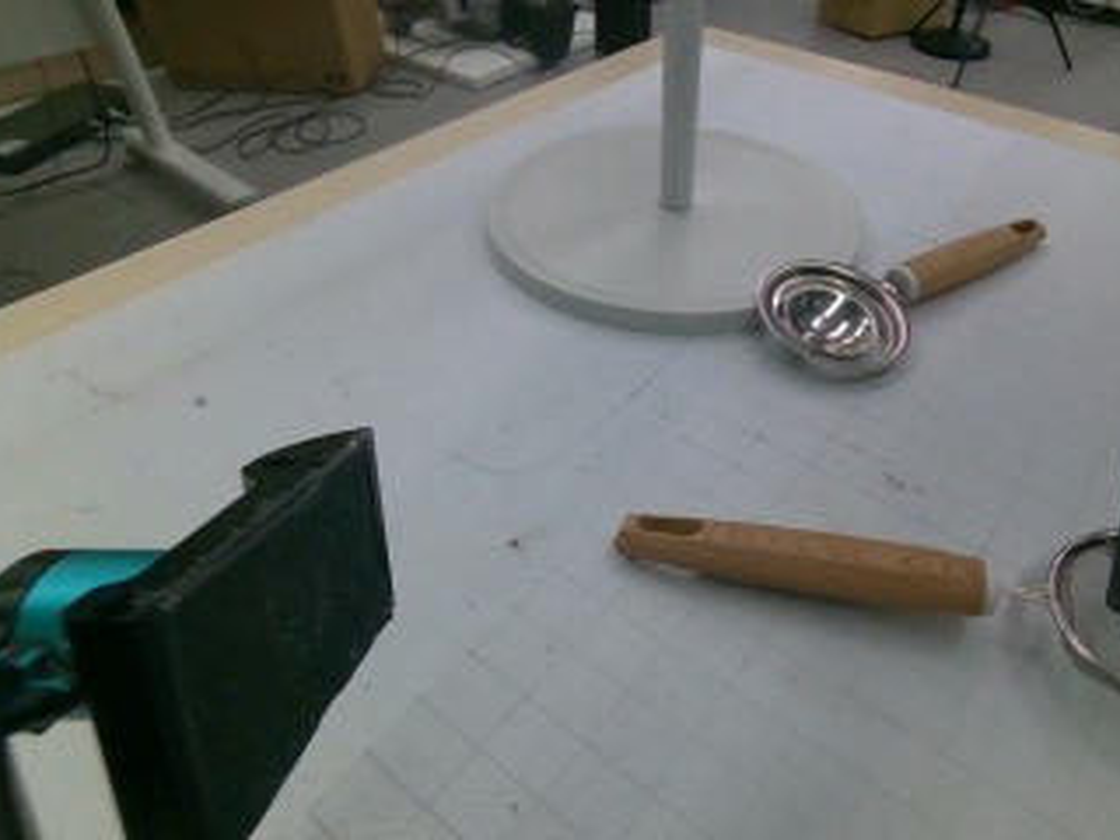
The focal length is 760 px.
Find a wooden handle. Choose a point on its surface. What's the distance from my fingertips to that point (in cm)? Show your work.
Where the fingertips would meet: pixel (737, 469), depth ≈ 11.4 cm
Wooden handle: pixel (855, 568), depth ≈ 23.9 cm
Forward = object depth - fingertip depth = 23.9 - 11.4 = 12.5 cm
Right of the fingertips ≈ 4.8 cm
Down from the fingertips ≈ 4.0 cm
Distance = sqrt(forward^2 + right^2 + down^2) = sqrt(12.5^2 + 4.8^2 + 4.0^2) = 14.0 cm
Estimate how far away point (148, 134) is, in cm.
161.7
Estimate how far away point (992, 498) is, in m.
0.29
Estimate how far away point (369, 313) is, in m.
0.36
